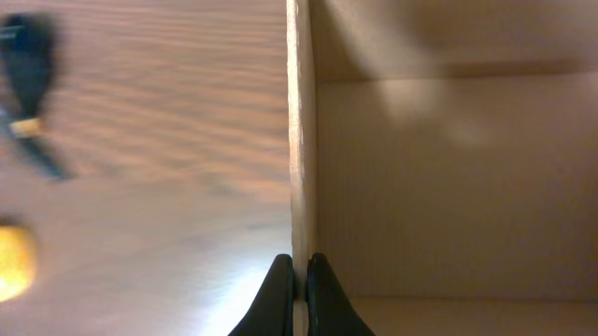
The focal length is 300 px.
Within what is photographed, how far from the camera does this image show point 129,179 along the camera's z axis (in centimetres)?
22.1

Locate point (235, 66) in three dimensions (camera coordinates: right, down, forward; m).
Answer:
(-0.043, -0.072, 0.218)

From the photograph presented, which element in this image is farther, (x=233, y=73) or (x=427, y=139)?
(x=233, y=73)

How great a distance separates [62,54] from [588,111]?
0.372m

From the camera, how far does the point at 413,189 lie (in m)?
0.185

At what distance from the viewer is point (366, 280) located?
0.601 feet

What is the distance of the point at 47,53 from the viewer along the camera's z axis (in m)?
0.235

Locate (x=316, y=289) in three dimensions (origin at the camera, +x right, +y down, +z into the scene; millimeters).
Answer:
(5, 28, 69)

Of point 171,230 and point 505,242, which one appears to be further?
point 171,230

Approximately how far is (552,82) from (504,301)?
0.132m

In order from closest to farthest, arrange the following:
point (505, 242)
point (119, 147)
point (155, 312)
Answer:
1. point (505, 242)
2. point (155, 312)
3. point (119, 147)

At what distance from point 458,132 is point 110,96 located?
24.9 centimetres

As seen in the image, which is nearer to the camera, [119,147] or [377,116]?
[377,116]

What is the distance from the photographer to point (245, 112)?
0.697 ft

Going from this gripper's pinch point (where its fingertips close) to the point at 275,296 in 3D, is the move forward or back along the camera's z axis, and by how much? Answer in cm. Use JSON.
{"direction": "back", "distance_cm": 2.6}

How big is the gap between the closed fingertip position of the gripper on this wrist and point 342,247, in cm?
9.8

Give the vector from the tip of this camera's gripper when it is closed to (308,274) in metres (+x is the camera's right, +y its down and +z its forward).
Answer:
(0.003, -0.007, -0.017)

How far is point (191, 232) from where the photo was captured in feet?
0.683

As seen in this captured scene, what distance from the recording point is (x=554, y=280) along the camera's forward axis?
0.169 metres

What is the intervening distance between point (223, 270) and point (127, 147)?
11.6cm

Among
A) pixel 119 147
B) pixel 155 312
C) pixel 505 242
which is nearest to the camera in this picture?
pixel 505 242

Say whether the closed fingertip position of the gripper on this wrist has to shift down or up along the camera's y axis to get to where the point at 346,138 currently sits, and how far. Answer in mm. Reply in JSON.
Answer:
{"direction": "up", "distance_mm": 53}

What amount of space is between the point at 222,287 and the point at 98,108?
16.6 cm

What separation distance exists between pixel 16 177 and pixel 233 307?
0.202 meters

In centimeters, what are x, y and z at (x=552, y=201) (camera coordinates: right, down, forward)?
(14.8, 2.0, 17.3)

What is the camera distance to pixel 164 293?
20.6 cm

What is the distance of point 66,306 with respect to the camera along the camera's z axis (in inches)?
8.54
